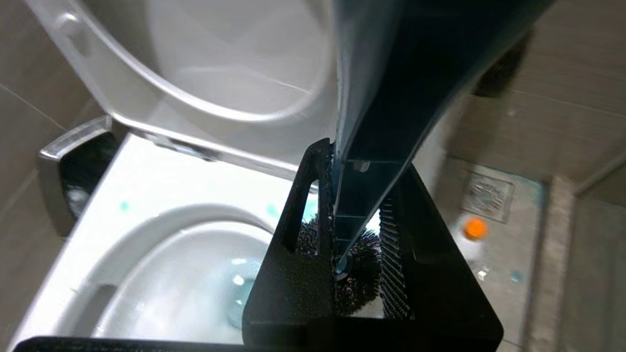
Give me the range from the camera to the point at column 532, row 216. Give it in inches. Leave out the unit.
30.3
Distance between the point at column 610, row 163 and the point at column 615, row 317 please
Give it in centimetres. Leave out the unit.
29.4
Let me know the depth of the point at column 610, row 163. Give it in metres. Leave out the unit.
0.653
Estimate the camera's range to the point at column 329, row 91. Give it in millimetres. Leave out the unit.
304
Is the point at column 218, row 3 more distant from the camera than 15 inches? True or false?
false
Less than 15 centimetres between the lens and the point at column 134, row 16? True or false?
false
